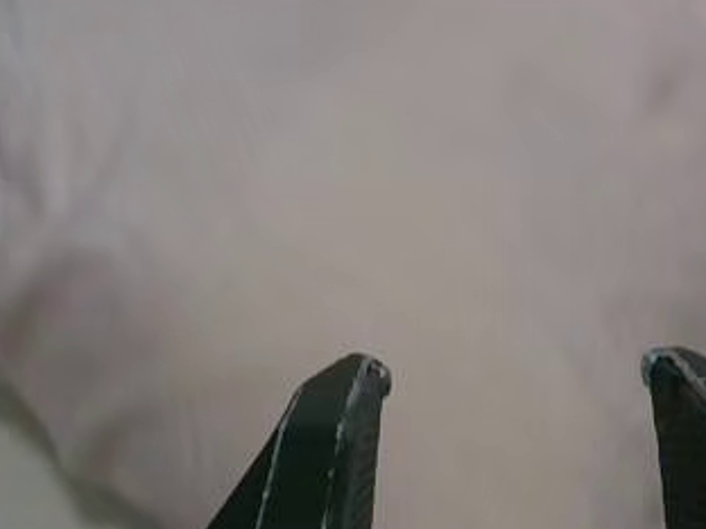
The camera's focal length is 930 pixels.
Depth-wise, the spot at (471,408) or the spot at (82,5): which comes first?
spot at (471,408)
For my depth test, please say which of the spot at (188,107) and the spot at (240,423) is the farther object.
spot at (188,107)
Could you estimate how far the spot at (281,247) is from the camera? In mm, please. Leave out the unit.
272
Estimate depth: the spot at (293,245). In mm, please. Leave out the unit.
272
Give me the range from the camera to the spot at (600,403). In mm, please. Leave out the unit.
252
